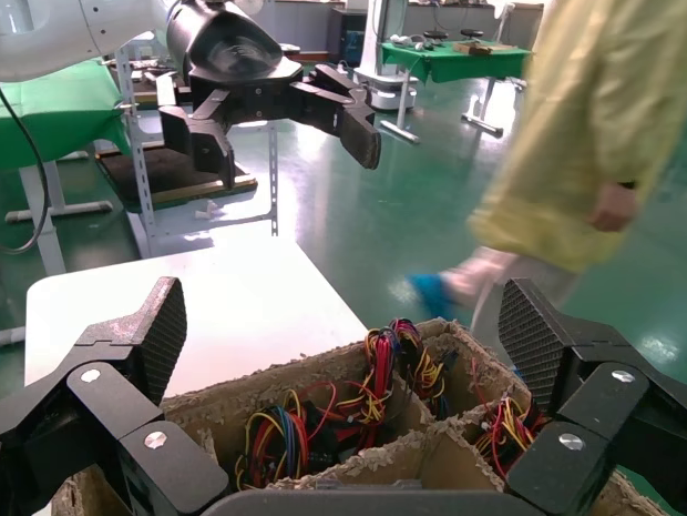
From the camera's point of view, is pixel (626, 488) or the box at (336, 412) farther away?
The box at (336, 412).
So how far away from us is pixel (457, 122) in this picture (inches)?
Approx. 161 in.
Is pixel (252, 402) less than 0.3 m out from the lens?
Nope.
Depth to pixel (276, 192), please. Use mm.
Approx. 1806 mm.
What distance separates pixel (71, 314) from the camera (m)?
Approx. 0.88 m.
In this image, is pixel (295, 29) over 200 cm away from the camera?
Yep.
